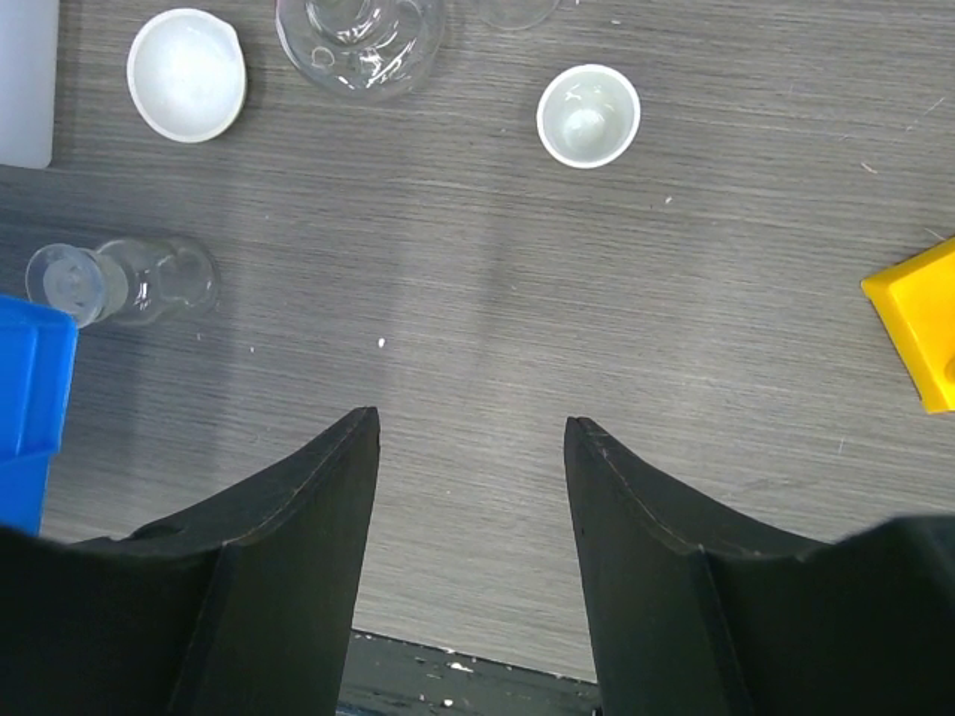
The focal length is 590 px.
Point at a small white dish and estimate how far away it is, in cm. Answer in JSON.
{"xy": [187, 63], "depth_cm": 30.4}
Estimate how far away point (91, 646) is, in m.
0.046
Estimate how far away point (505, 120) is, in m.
0.303
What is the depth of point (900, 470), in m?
0.309
